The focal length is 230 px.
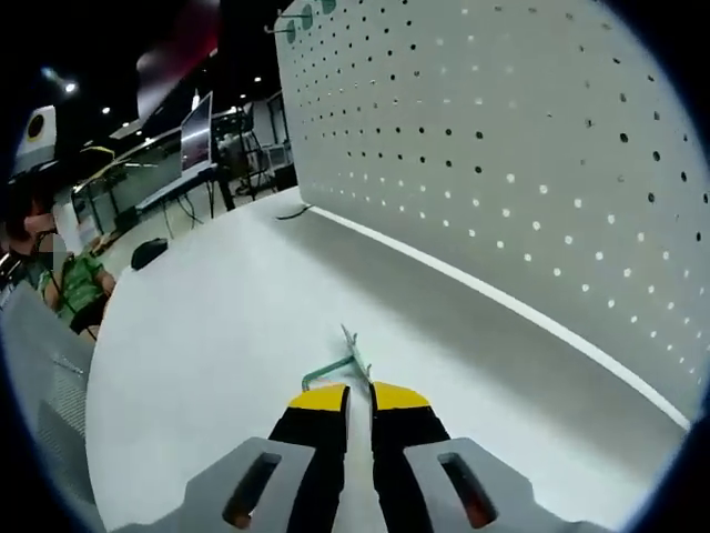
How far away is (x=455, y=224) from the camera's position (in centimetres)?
18.1

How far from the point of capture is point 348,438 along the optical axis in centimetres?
10.4

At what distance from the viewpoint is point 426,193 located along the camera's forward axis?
0.19 metres

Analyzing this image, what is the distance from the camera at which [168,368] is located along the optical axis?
14.1cm

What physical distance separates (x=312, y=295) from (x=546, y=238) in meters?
0.19

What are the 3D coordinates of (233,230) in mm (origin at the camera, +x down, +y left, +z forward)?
(-79, 224, 373)

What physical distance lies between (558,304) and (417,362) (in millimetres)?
117

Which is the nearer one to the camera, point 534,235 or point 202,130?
point 534,235

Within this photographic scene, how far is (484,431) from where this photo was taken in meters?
0.09

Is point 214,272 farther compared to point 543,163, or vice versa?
point 214,272

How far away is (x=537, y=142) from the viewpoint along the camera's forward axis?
0.10m

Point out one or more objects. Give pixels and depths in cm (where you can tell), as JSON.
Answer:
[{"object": "seated person", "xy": [67, 278]}, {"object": "green hook", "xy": [344, 361], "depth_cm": 14.4}, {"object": "plate", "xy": [533, 166], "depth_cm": 10.6}]

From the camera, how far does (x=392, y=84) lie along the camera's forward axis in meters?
0.15

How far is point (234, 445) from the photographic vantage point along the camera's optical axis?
0.318ft

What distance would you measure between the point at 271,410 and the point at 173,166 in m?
6.59

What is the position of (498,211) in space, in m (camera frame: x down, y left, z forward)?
(-0.045, -0.101, 0.143)

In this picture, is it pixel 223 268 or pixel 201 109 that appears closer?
pixel 223 268

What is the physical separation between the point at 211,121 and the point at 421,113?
64.7 cm
